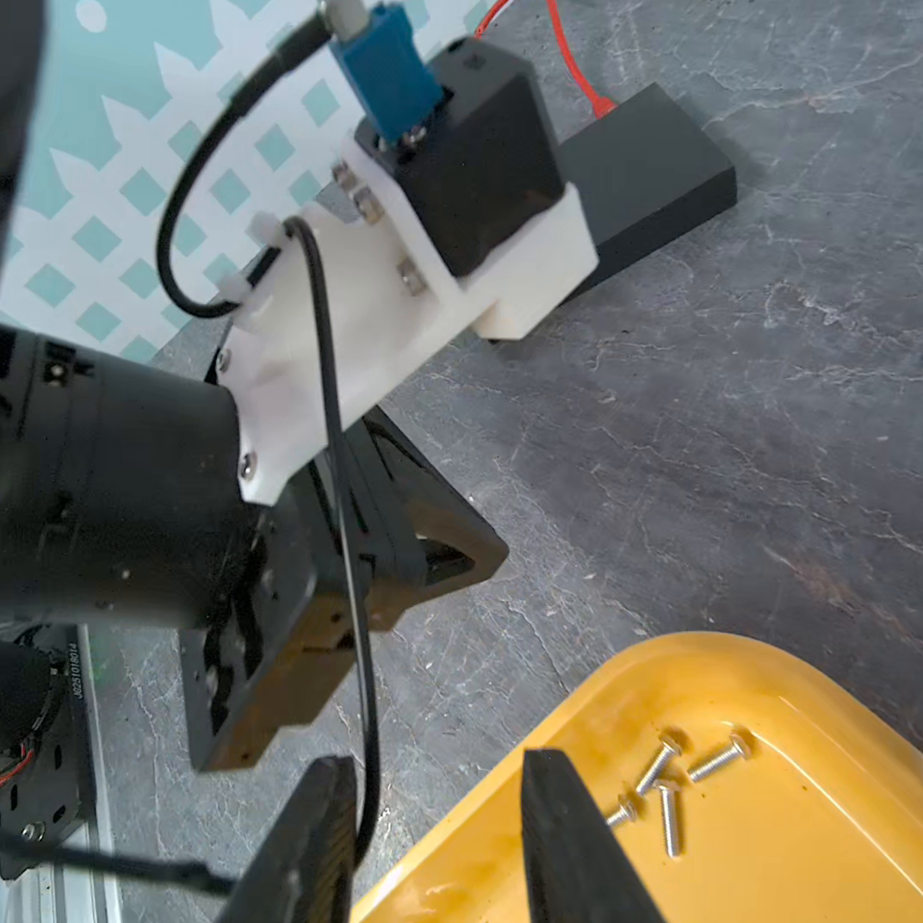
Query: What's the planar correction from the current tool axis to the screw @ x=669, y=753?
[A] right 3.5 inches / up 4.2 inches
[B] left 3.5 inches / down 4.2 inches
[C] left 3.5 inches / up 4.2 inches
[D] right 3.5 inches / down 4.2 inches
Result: D
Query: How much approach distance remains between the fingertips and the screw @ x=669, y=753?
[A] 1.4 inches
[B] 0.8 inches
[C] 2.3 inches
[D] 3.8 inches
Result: D
